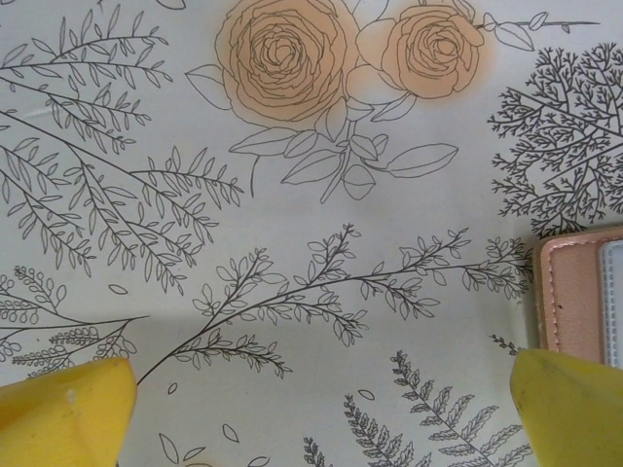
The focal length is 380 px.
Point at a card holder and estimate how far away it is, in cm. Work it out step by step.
Position in the image: (568, 260)
Endpoints: (535, 286), (604, 294)
Size in the image = sqrt((604 - 535)**2 + (294 - 286)**2) = 69 px
Real size ~ 2.0 cm
Distance = focal length * real size / size in the image = 380 * 2.0 / 69 = 11.0 cm
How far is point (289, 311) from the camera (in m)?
0.111
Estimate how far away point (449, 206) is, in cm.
10.8
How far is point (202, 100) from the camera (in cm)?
10.8
